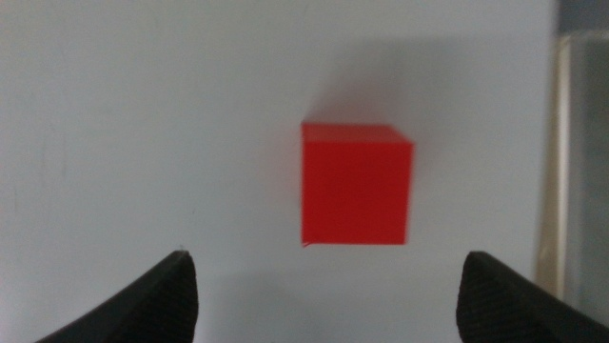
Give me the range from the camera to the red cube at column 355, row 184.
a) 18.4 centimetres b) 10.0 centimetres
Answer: a)
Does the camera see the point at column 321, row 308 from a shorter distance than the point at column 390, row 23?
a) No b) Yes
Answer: a)
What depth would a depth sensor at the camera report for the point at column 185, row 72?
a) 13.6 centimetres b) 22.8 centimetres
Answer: b)
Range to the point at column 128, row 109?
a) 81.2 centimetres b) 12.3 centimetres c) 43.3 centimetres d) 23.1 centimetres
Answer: d)
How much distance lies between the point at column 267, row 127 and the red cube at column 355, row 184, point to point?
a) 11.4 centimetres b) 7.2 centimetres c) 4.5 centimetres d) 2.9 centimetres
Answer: b)
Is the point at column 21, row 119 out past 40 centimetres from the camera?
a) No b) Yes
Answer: a)
